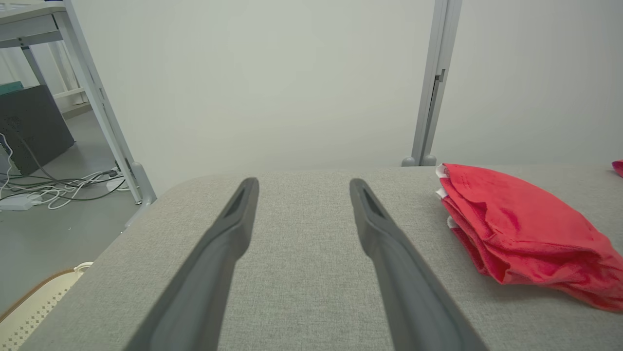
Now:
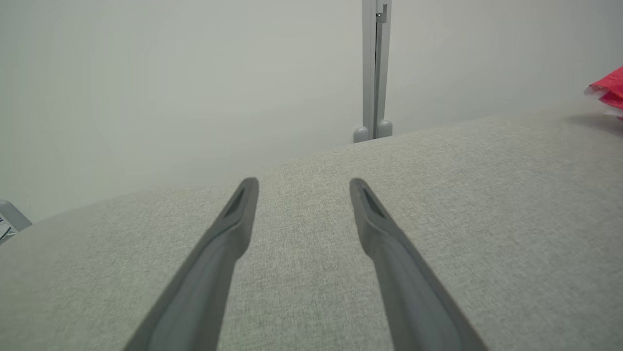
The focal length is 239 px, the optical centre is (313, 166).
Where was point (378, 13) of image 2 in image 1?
[437, 75]
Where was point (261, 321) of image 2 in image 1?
[350, 234]
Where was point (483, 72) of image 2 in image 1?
[521, 129]
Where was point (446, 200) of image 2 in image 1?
hidden
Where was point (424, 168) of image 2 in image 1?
hidden
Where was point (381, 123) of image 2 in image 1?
[427, 156]
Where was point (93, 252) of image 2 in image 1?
hidden
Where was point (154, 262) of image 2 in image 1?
[288, 204]
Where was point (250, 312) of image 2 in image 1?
[345, 230]
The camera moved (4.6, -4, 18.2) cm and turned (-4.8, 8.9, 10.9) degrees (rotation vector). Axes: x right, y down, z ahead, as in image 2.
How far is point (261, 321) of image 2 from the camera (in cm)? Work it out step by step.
In image 1: (350, 234)
Lens distortion: small
Corrected for the turn = (350, 234) rotated by (4.8, -8.9, -10.9) degrees = (322, 208)
Disparity in y = 208 - 321 = -113 px
Pixels from centre = 208 - 166 = 42 px
Depth = (focal length * move down - pixels from centre * move ahead) / disparity = (239 * (-4) - 42 * 18.2) / (-113) = (-956 - 764.4) / (-113) = -1720.4 / (-113) = 15.2 cm
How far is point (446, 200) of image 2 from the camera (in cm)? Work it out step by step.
In image 1: hidden, so can't triangulate
Depth by eye ~ 20.6 cm
